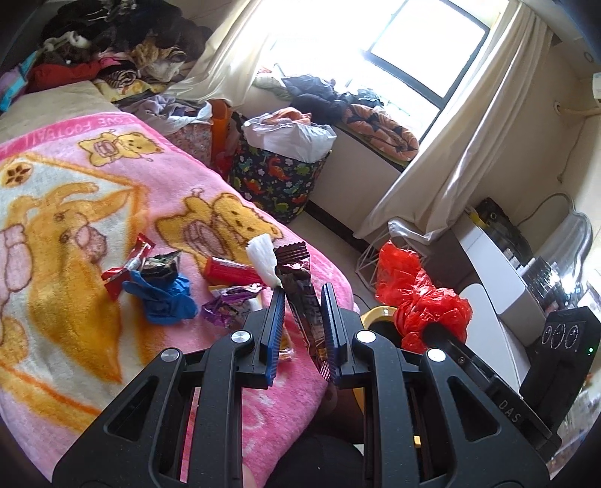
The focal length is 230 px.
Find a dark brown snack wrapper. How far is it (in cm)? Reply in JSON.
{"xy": [301, 285], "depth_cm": 11.9}
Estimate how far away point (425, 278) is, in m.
0.191
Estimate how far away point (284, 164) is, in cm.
114.6
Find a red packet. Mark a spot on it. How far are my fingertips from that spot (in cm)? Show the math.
Where the fingertips would meet: at (299, 299), depth ≈ 13.1 cm
Red packet: at (229, 270), depth ≈ 30.3 cm
Forward = object depth − fingertip depth = 30.3 − 13.1 = 17.2 cm
Right of the fingertips ≈ -9.6 cm
Down from the fingertips ≈ 0.9 cm
Distance = √(forward² + right² + down²) = √(17.2² + (-9.6)² + 0.9²) = 19.7 cm
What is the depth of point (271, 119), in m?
1.140
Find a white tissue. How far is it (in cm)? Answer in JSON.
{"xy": [263, 255], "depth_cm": 30.7}
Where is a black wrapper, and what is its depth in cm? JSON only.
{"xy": [160, 265], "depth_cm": 22.1}
